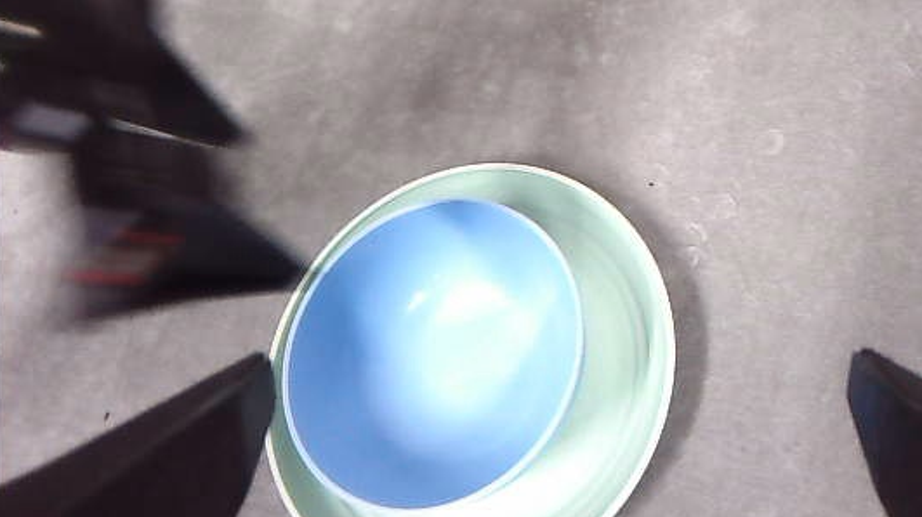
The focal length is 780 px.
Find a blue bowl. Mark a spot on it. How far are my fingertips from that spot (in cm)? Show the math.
Where the fingertips would meet: pixel (567, 376), depth ≈ 12.3 cm
Blue bowl: pixel (433, 356), depth ≈ 39.5 cm
Forward = object depth - fingertip depth = 39.5 - 12.3 = 27.2 cm
Right of the fingertips ≈ -6.5 cm
Down from the fingertips ≈ 5.5 cm
Total distance = sqrt(forward^2 + right^2 + down^2) = sqrt(27.2^2 + (-6.5)^2 + 5.5^2) = 28.5 cm
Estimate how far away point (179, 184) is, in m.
0.29
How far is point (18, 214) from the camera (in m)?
0.52
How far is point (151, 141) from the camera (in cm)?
28.8
